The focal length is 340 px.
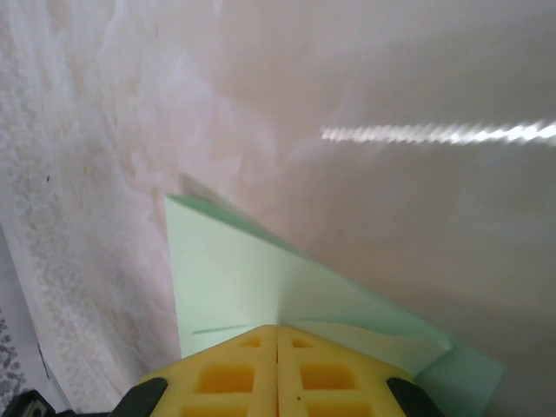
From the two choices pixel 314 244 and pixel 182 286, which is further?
pixel 182 286

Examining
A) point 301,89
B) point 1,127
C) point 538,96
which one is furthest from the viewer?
point 1,127

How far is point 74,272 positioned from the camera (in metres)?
0.251

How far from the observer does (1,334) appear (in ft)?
1.881

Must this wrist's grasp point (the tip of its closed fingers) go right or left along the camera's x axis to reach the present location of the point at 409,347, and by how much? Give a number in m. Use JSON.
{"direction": "right", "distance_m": 0.025}

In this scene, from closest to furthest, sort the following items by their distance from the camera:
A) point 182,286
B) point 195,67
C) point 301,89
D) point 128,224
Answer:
point 301,89 < point 195,67 < point 182,286 < point 128,224

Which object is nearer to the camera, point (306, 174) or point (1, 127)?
point (306, 174)

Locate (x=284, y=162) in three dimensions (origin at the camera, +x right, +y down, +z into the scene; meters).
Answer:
(0.001, -0.011, 0.076)

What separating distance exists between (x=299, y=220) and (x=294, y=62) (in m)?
0.033

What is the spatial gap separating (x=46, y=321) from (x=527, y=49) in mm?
538

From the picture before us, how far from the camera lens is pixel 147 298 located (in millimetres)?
157

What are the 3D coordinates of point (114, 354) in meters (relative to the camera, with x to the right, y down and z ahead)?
(-0.111, 0.096, 0.229)

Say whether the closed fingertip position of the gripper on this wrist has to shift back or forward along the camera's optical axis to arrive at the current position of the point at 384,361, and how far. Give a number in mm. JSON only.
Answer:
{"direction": "back", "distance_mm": 24}

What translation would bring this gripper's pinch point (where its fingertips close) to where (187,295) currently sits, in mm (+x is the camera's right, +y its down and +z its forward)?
(-34, -5, 31)

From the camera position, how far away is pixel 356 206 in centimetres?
6.6

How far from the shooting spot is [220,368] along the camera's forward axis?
70mm

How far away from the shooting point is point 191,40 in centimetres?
8.8

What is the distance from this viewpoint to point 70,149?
18.0 centimetres

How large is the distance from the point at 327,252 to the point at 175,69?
6.7 centimetres

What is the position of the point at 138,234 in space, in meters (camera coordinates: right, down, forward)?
(-0.059, 0.010, 0.144)

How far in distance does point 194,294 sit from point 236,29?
0.086m

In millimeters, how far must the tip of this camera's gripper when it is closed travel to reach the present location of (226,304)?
23

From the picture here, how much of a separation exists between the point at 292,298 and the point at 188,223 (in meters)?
0.044

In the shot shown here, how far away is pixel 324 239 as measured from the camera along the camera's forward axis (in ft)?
0.241

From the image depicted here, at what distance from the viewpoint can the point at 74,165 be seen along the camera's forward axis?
0.183 m

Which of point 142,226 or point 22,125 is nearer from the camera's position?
point 142,226
